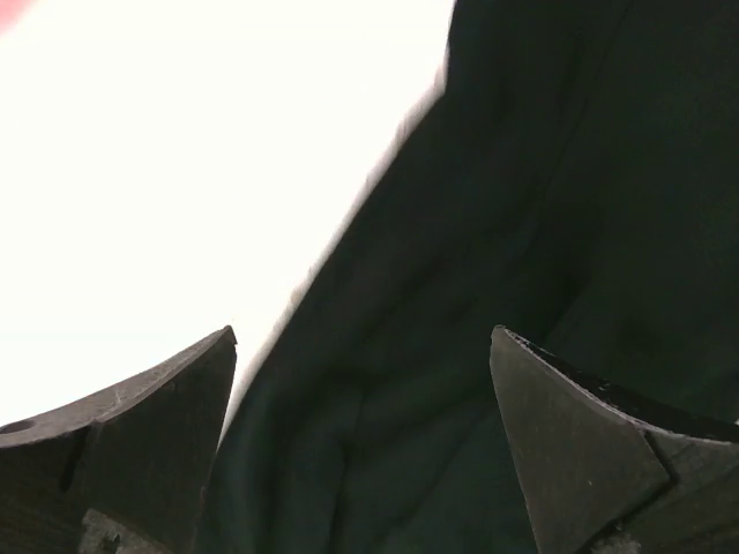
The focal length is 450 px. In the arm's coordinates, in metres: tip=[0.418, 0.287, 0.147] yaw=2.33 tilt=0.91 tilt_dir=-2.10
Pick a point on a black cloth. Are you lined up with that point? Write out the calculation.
Black cloth: at (558, 202)
Going straight down, the gripper lands at: (434, 311)
Offset right in the image ≈ 0.068 m
Offset up in the image ≈ 0.061 m
Image right, in the arm's axes = (cos(yaw), sin(yaw)) = (cos(2.33), sin(2.33)) = (-0.688, 0.725)
Image up, in the arm's axes = (-sin(yaw), cos(yaw)) = (-0.725, -0.688)
Move = offset right · image right + offset up · image up = 0.068 · (-0.688, 0.725) + 0.061 · (-0.725, -0.688) = (-0.091, 0.007) m
Goal = tip + move = (0.418, 0.287) + (-0.091, 0.007) = (0.327, 0.294) m
Length of the move = √((-0.091)² + 0.007²) = 0.091 m
Lined up (within 0.02 m)? 0.091 ≥ 0.02, so no
